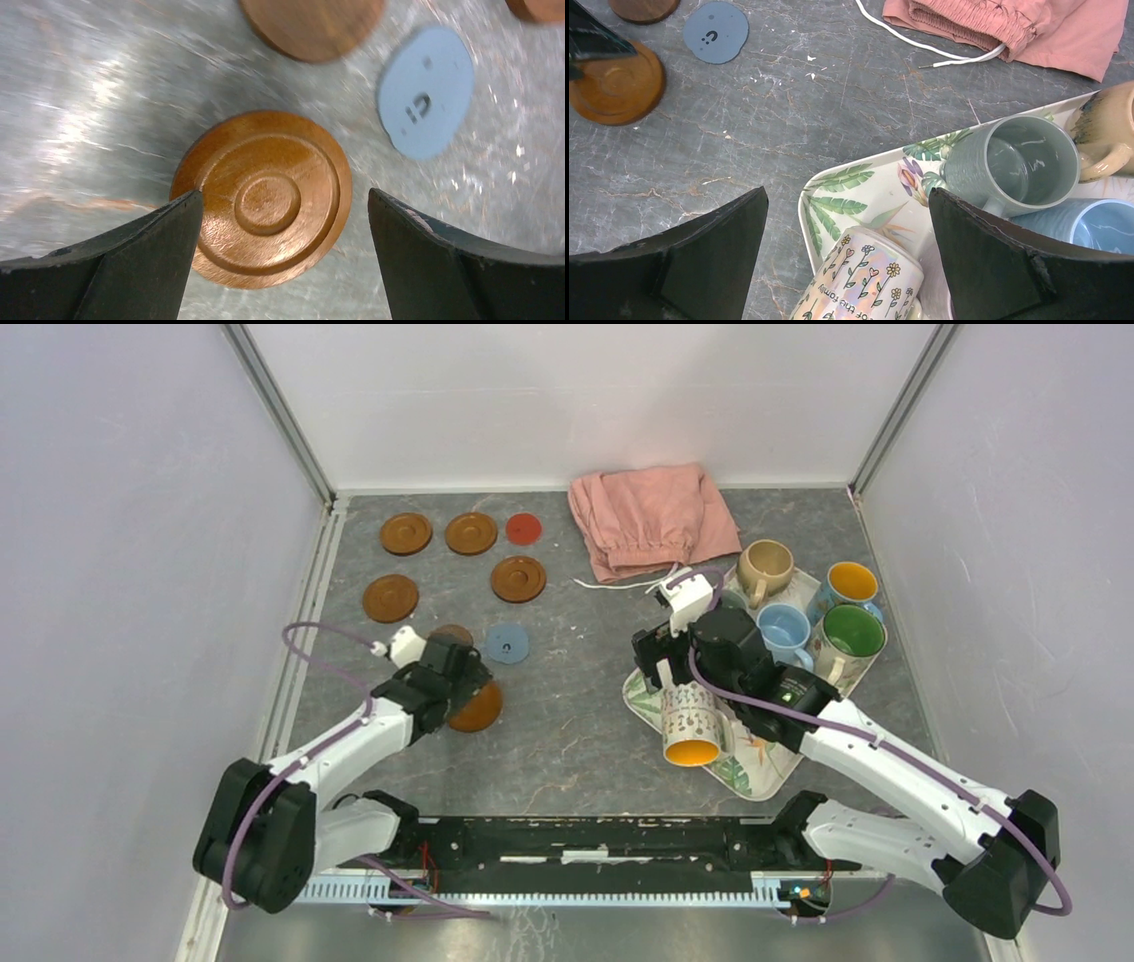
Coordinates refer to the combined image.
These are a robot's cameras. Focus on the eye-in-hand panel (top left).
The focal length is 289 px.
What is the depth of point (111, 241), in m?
0.08
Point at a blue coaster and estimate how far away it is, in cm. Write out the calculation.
Location: (425, 92)
Endpoints: (396, 148), (455, 32)
Size in the image = √((455 - 396)² + (148 - 32)²) = 130 px
Real size ≈ 8.8 cm
Depth = focal length × real size / size in the image = 289 × 8.8 / 130 = 19.6 cm
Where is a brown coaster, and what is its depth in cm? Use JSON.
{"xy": [263, 200], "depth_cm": 16.3}
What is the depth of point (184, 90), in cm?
14.4
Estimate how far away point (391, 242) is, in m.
0.12
